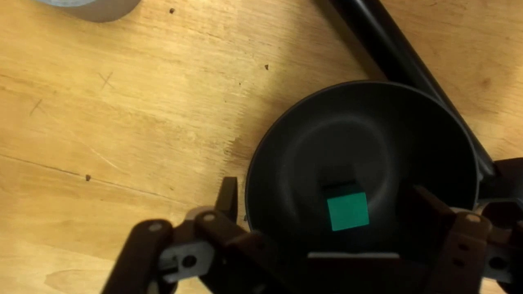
[INFO] the green block - width: 0.032 m
[INFO] the green block z distance from camera: 0.255 m
